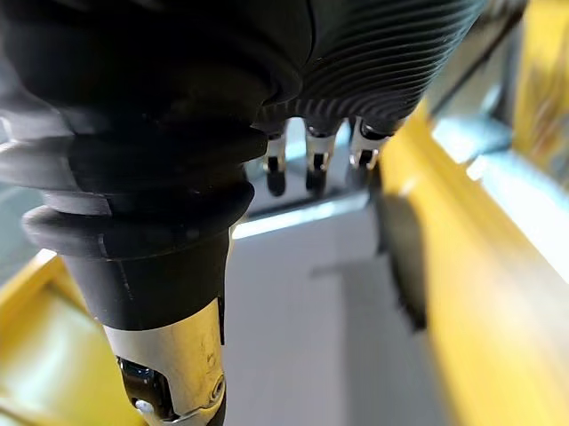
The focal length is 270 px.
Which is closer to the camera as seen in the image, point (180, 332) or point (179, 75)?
point (179, 75)

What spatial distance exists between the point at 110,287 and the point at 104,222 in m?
0.018

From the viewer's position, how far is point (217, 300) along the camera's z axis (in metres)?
0.080

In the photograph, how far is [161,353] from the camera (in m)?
0.075

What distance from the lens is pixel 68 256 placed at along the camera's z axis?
62mm

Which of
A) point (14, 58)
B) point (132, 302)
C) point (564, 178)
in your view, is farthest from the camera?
point (564, 178)

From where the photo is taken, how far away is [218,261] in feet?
0.246

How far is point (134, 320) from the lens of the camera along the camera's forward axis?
2.75 inches

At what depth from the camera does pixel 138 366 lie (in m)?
0.078

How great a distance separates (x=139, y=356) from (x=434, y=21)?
0.373 ft

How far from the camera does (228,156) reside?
6.2 centimetres

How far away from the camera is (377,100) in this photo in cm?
8.6

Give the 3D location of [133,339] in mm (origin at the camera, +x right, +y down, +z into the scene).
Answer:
(-39, 32, 73)

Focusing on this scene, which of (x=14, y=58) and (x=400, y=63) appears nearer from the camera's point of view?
(x=14, y=58)

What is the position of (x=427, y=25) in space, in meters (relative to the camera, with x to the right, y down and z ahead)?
(0.034, -0.046, 0.061)

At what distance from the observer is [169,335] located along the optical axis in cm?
7.3

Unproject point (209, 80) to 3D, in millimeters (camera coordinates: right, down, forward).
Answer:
(-13, -27, 50)

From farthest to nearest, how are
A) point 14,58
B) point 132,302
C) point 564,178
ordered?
point 564,178, point 132,302, point 14,58

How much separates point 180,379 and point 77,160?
0.221 feet

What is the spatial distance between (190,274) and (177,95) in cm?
4.2

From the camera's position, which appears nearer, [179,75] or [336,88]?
[179,75]

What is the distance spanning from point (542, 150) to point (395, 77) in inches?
33.24
